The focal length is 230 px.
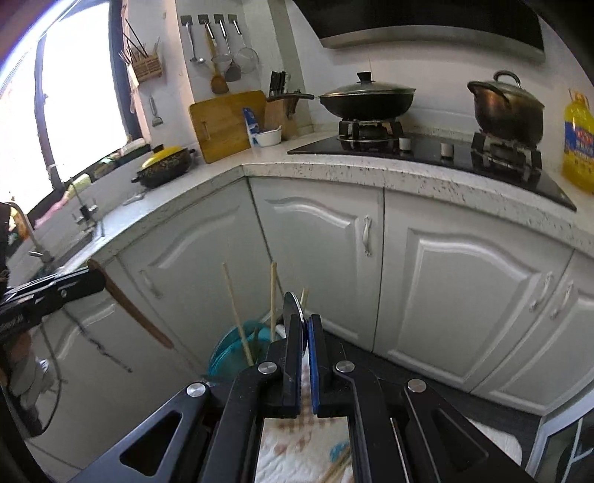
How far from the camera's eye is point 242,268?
0.821 metres

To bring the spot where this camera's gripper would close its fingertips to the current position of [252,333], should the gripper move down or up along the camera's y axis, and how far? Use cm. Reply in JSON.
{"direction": "down", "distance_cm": 6.3}

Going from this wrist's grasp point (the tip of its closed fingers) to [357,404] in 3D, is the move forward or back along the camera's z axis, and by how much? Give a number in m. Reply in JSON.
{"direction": "back", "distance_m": 0.070}

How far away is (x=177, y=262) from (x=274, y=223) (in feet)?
1.117

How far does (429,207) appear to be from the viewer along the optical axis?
1.273 ft

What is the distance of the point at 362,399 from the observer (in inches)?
2.40

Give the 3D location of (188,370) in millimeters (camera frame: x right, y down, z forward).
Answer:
(-422, 407, 732)

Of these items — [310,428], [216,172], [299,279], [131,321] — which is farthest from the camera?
[299,279]

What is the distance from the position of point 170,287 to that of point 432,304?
2.423 feet

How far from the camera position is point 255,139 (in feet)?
2.861

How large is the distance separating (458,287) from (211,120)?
3.413ft

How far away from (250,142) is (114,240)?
0.743 metres

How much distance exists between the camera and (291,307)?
0.137m

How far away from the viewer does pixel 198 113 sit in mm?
719

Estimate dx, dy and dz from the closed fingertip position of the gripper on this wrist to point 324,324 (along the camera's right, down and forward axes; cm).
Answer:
(10.6, 22.5, 83.7)

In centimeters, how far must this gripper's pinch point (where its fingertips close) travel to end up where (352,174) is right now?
39.6

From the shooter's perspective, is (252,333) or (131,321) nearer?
(252,333)

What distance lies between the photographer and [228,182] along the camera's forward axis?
2.087 feet

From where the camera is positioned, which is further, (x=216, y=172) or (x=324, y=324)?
(x=324, y=324)

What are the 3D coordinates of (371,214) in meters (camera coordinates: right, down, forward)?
(0.162, -0.113, 0.495)

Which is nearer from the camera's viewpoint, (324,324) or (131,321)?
(131,321)

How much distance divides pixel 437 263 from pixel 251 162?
575 millimetres

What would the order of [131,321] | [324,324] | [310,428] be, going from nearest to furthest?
[310,428] → [131,321] → [324,324]

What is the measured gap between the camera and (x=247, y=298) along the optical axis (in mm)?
888

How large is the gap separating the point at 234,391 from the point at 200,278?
27.26 inches

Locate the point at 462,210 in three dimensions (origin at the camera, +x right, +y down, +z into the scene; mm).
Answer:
(305, -99, 340)

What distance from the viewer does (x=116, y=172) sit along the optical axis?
74.5 centimetres
